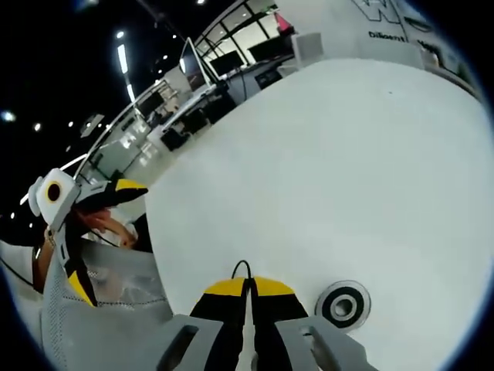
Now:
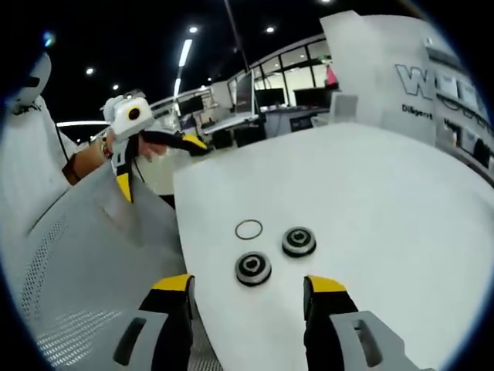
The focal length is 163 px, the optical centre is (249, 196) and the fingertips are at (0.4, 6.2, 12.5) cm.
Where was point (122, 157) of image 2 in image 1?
[65, 250]
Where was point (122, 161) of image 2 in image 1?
[66, 255]
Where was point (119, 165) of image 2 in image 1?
[65, 263]
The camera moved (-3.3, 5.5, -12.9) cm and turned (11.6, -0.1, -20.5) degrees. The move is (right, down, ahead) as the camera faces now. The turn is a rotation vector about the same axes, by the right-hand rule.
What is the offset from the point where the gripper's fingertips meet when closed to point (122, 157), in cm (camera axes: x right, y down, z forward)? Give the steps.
Same point in image 1: (65, 250)
Lens distortion: too large to triangulate
Estimated depth ≈ 19.8 cm
Right of the camera ≈ -20.3 cm
Down from the camera ≈ -6.4 cm
Offset = (right, down, depth) − fingertips = (-20.3, -6.4, 19.8) − (0.4, 6.2, 12.5) = (-20.7, -12.6, 7.3) cm
Between the fingers? no
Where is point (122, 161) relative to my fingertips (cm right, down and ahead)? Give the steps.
Same point in image 1: (66, 255)
Lens distortion: too large to triangulate
Estimated depth ≈ 19.5 cm
Right of the camera ≈ -19.9 cm
Down from the camera ≈ -5.6 cm
Offset = (right, down, depth) − fingertips = (-19.9, -5.6, 19.5) − (0.4, 6.2, 12.5) = (-20.3, -11.8, 7.0) cm
Between the fingers? no
